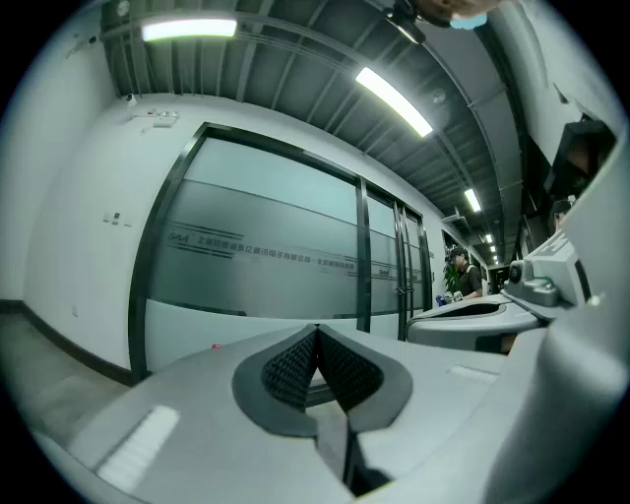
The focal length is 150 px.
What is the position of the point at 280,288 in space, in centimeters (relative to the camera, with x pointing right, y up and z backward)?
(-28.9, -31.9, -120.9)

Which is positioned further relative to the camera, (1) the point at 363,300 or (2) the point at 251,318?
(1) the point at 363,300

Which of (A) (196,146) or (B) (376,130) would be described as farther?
(B) (376,130)

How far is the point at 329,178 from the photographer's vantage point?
1.75 metres

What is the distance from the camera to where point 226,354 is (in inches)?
2.41

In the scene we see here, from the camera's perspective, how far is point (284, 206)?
4.568ft

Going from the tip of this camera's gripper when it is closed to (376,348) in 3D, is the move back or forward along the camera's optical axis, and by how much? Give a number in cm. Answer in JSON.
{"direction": "back", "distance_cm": 4.5}

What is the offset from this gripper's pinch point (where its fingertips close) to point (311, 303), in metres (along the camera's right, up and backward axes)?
(-0.034, -0.425, -1.192)

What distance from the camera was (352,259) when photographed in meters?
1.62

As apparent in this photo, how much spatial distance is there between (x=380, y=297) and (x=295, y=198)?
59.50 inches

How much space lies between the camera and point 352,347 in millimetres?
71

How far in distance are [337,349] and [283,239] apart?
1.28m

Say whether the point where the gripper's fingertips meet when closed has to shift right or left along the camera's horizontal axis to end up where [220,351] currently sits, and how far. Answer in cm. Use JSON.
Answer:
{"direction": "left", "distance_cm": 5.9}

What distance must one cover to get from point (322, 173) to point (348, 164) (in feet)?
1.66

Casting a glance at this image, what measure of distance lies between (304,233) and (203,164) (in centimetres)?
121.4

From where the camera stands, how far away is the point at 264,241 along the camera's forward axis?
4.055 feet

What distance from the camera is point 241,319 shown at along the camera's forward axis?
40.19 inches

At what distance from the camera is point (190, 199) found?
1.01 m

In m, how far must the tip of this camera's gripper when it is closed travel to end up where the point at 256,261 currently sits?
1.17

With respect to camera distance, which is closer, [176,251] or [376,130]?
[176,251]

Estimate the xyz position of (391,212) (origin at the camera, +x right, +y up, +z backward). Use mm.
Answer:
(1236, 629, -2186)

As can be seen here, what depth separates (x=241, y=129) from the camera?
123.9 cm

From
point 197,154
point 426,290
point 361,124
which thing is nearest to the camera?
point 197,154

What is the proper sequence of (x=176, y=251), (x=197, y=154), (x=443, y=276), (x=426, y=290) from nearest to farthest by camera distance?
(x=176, y=251), (x=197, y=154), (x=426, y=290), (x=443, y=276)

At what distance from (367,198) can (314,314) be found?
5.531 ft

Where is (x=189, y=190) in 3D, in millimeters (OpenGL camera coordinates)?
(-1091, 532, -1015)

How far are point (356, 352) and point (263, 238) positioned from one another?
4.164ft
